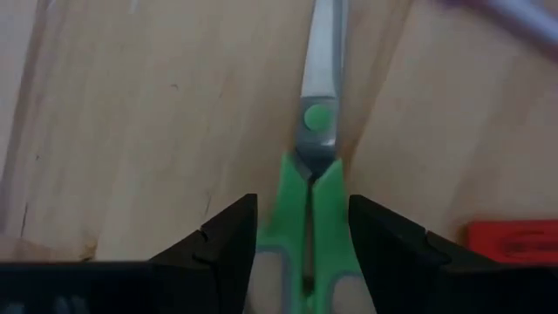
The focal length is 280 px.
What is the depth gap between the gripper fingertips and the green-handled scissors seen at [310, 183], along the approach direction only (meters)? 0.011m
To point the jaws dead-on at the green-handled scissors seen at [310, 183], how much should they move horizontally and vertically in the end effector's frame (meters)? right 0.002m; up 0.006m
